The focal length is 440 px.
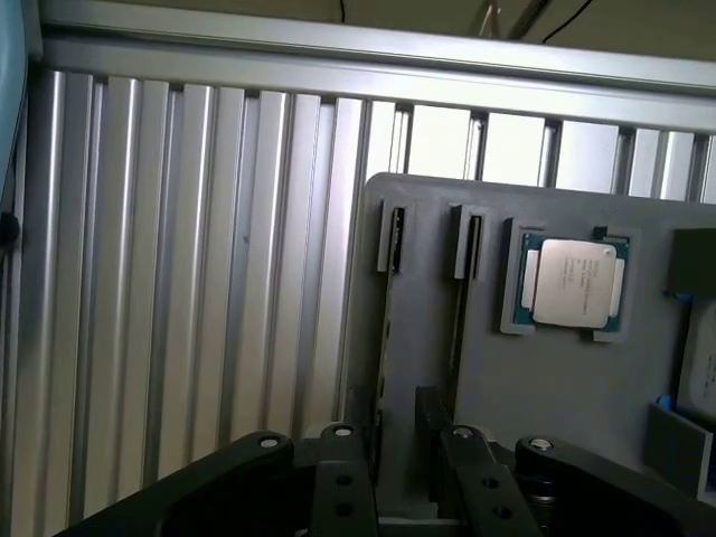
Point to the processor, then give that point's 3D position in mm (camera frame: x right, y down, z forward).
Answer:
(573, 283), at (106, 5, 215)

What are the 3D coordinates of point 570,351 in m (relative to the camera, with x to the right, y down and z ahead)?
(0.112, 0.041, 0.230)

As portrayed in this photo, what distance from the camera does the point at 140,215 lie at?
0.24m

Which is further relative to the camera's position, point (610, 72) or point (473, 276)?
point (610, 72)

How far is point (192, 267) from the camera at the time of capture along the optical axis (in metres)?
0.24

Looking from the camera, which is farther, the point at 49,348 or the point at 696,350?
the point at 49,348

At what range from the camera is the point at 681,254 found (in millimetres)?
219

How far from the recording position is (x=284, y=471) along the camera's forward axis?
9.7 centimetres

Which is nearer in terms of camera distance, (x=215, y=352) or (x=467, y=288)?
(x=467, y=288)

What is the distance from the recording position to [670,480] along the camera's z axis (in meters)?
0.21

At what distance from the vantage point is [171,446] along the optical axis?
241mm

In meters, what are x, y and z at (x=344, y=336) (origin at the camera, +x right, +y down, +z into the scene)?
(-0.007, 0.034, 0.239)

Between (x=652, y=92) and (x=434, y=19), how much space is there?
970mm

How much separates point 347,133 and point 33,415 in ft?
0.76

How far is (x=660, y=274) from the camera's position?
0.746 feet

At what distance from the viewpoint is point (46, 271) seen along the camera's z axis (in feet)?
0.78

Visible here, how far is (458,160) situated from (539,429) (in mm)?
149

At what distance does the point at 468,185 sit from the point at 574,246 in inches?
2.36
